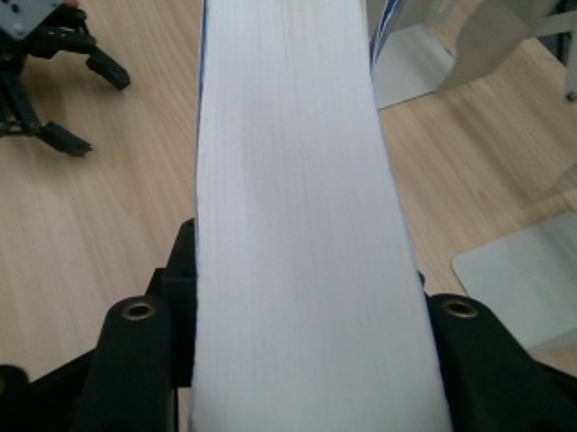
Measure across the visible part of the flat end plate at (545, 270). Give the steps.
True size ≈ 9.3 cm
Edges: (522, 231), (569, 344)
Apparent size = √((569 - 522)² + (344 - 231)²) = 122 px
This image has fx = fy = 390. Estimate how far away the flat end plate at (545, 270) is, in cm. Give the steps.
Depth = focal length · true size / apparent size = 390 · 9.3 / 122 = 29.7 cm
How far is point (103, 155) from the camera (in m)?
0.349
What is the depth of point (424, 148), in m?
0.366
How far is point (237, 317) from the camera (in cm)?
6.7
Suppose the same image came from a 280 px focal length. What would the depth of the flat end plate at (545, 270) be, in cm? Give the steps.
Depth = focal length · true size / apparent size = 280 · 9.3 / 122 = 21.3 cm
